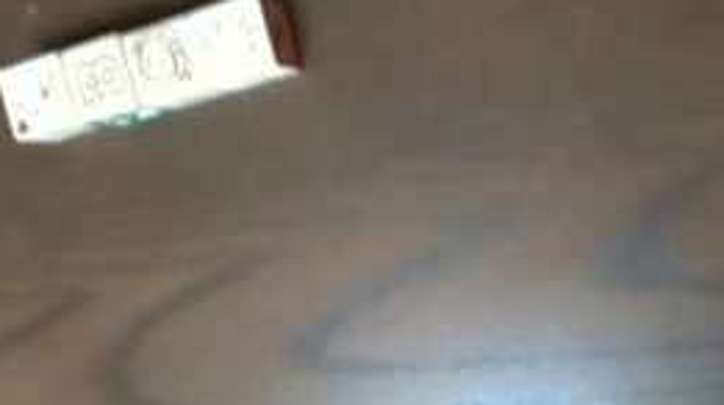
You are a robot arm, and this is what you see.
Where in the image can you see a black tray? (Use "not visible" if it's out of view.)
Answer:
not visible
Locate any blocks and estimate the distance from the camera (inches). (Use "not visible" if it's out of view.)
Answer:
153,67, 14 inches
